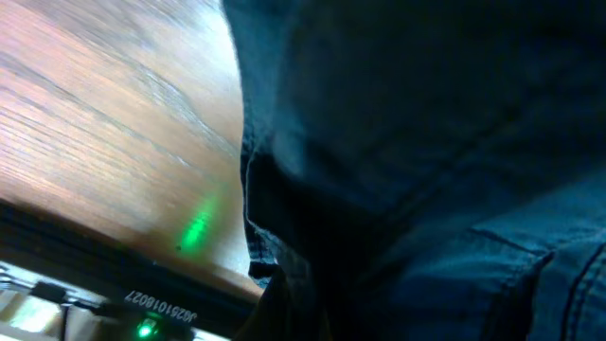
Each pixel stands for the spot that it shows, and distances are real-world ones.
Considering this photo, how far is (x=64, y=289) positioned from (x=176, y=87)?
17.5 cm

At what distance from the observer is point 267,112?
0.087 meters

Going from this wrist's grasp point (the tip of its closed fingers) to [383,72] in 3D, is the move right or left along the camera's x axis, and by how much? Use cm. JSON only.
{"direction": "right", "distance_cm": 2.0}

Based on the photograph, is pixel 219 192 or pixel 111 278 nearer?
pixel 219 192

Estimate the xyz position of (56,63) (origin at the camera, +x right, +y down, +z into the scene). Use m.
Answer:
(-0.075, -0.032, 0.092)

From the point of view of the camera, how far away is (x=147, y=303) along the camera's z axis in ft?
0.634

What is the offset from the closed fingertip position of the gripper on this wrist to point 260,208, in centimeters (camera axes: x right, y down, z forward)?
(-1.3, -2.2, 0.3)

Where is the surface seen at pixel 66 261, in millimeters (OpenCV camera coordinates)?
(-144, 55, 184)

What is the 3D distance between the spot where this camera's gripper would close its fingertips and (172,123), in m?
0.066

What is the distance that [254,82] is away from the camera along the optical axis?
8.2cm

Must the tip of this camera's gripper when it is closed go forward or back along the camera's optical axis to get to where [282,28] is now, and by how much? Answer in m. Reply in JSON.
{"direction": "back", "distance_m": 0.024}

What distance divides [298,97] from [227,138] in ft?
0.108

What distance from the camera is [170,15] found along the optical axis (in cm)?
7.4

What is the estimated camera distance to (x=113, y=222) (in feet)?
0.560

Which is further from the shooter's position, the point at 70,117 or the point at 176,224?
the point at 176,224

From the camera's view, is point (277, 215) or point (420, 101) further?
point (277, 215)

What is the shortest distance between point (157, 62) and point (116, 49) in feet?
0.038

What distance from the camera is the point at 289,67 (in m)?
0.077

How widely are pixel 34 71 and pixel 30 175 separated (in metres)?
0.079

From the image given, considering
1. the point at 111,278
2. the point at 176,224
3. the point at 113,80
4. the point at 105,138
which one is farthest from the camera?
the point at 111,278

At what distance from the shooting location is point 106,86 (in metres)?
0.095

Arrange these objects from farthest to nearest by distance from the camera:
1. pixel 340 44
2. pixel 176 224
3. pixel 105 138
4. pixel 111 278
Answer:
pixel 111 278, pixel 176 224, pixel 105 138, pixel 340 44

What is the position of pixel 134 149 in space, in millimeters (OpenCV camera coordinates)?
(-65, -8, 116)

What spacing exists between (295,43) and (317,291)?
6.0 cm

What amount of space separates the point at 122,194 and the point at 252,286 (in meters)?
0.101

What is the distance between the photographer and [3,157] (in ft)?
0.461

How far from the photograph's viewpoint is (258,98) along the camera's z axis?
85 millimetres
